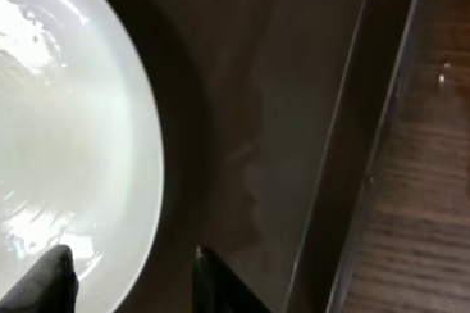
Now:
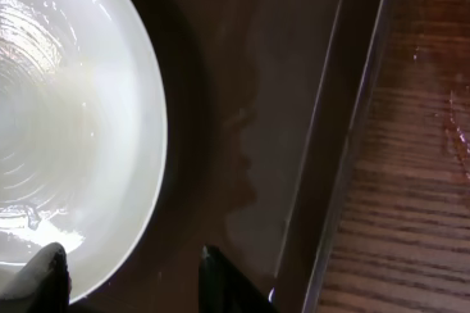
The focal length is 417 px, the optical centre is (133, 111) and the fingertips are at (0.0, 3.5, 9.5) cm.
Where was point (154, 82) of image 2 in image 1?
[149, 110]
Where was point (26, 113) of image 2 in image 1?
[13, 137]
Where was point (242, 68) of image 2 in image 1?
[246, 98]
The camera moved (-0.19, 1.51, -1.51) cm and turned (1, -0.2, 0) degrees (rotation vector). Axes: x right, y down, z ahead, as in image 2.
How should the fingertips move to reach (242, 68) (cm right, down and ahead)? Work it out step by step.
Match in image 1: (246, 98)
Lens distortion: small
Corrected for the turn = (246, 98) rotated by (-1, 0.2, 0) degrees = (248, 105)
Disparity in y = 105 - 68 = 37 px
Pixels from centre = 105 - 111 = -6 px
Depth = (focal length × move down - pixels from centre × move ahead) / disparity = (417 × 1.51 - (-6) × (-1.51)) / 37 = (629.67 - 9.06) / 37 = 620.61 / 37 = 16.8 cm
Right of the camera = (x - centre x) × depth / focal length = (242 - 133) × 16.8 / 417 = 4.4 cm
Down from the camera = (y - centre y) × depth / focal length = (68 - 111) × 16.8 / 417 = -1.7 cm
From the fingertips = (right, down, depth) - fingertips = (4.4, -1.7, 16.8) - (0.0, 3.5, 9.5) = (4.4, -5.2, 7.3) cm
Is that point where the fingertips would close? no
